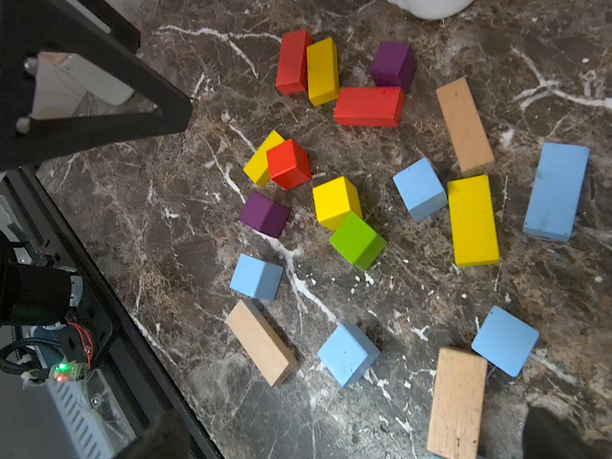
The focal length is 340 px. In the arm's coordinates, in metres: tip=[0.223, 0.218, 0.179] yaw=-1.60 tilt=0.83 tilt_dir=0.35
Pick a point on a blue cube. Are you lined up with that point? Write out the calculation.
Blue cube: at (347, 355)
Going straight down, the gripper lands at: (437, 381)
Error right in the picture ≈ -0.063 m
Error up in the picture ≈ 0.014 m
Picture right, in the arm's axes = (cos(yaw), sin(yaw)) = (cos(-1.60), sin(-1.60)) = (-0.029, -1.000)
Picture up, in the arm's axes = (-sin(yaw), cos(yaw)) = (1.000, -0.029)
Move = error right * picture right + error up * picture up = -0.063 * (-0.029, -1.000) + 0.014 * (1.000, -0.029) = (0.016, 0.063) m
Goal = tip + move = (0.223, 0.218) + (0.016, 0.063) = (0.239, 0.281) m
Distance to move = sqrt(0.016^2 + 0.063^2) = 0.065 m
Lined up (within 0.02 m)? 0.065 >= 0.02, so no
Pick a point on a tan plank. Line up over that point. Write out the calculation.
Tan plank: at (459, 382)
Going straight down, the gripper lands at: (437, 381)
Error right in the picture ≈ 0.014 m
Error up in the picture ≈ 0.000 m
Picture right, in the arm's axes = (cos(yaw), sin(yaw)) = (cos(-1.60), sin(-1.60)) = (-0.029, -1.000)
Picture up, in the arm's axes = (-sin(yaw), cos(yaw)) = (1.000, -0.029)
Move = error right * picture right + error up * picture up = 0.014 * (-0.029, -1.000) + 0.000 * (1.000, -0.029) = (0.000, -0.014) m
Goal = tip + move = (0.223, 0.218) + (0.000, -0.014) = (0.223, 0.204) m
Distance to move = sqrt(0.000^2 + (-0.014)^2) = 0.014 m
Lined up before moving (within 0.02 m)? 0.014 < 0.02, so yes
